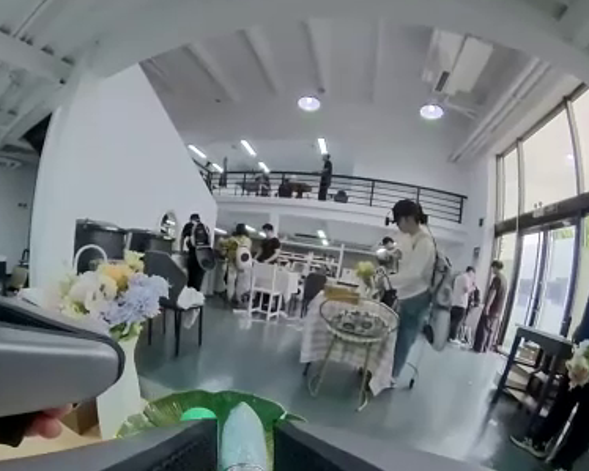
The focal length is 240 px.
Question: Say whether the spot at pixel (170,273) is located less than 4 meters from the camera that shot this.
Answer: Yes.

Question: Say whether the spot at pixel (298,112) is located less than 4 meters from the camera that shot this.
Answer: No.

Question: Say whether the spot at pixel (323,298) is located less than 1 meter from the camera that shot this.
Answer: No.

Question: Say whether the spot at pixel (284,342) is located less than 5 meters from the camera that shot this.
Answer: Yes.

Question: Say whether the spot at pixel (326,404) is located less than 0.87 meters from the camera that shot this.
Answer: No.

